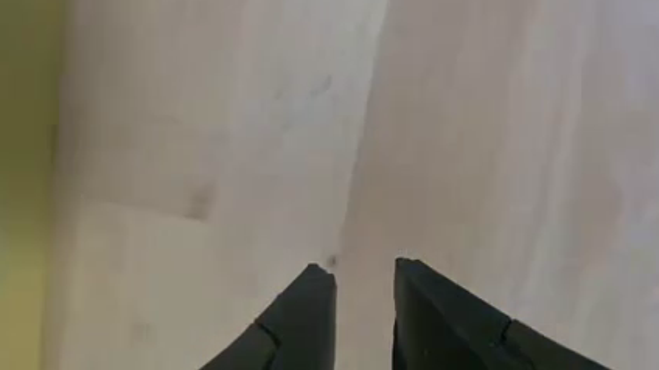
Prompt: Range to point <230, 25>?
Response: roughly 6.6 inches

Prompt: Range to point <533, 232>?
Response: roughly 7.0 inches

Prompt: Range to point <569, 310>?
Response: roughly 7.1 inches

